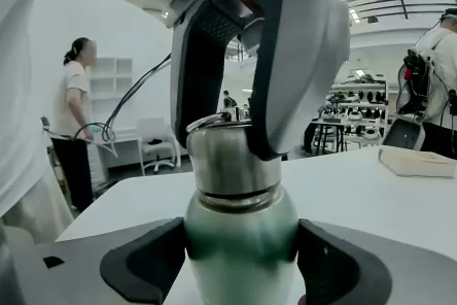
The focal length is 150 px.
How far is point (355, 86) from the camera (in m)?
2.759
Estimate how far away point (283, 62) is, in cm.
4.3
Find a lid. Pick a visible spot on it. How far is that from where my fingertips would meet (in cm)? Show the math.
Where the fingertips would meet: at (230, 221), depth ≈ 10.7 cm
Lid: at (225, 166), depth ≈ 5.9 cm
Forward = object depth - fingertip depth = 5.9 - 10.7 = -4.8 cm
Right of the fingertips ≈ 0.2 cm
Down from the fingertips ≈ -4.6 cm
Total distance = √(forward² + right² + down²) = √((-4.8)² + 0.2² + (-4.6)²) = 6.7 cm
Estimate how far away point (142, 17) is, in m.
2.245
